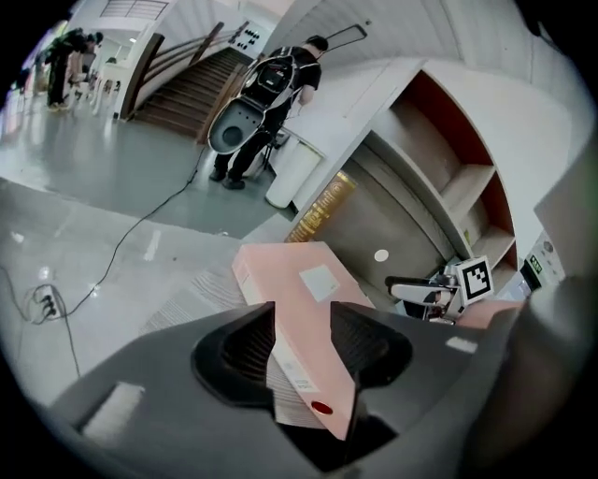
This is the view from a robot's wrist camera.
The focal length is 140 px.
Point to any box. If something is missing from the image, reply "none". [300, 280]
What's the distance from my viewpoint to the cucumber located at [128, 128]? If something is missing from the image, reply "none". none
